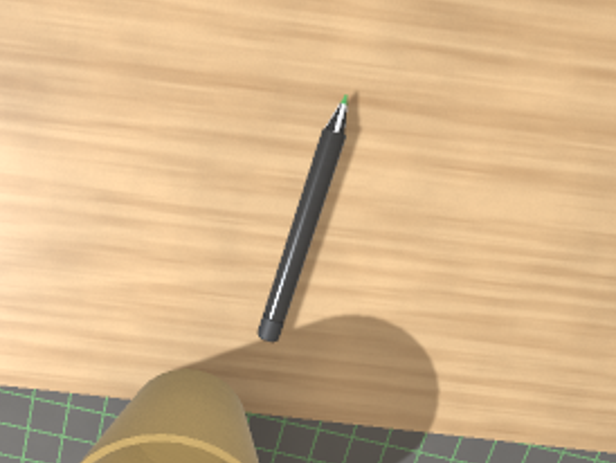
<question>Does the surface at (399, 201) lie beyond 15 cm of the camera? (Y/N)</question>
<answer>Y</answer>
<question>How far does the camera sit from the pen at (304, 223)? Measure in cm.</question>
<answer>It's about 28.5 cm away.</answer>
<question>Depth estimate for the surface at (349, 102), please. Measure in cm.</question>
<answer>That's 28.7 cm.</answer>
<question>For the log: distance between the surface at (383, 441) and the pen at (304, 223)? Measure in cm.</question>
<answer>I'd say 12.4 cm.</answer>
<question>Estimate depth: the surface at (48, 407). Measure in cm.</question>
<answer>It's 30.6 cm away.</answer>
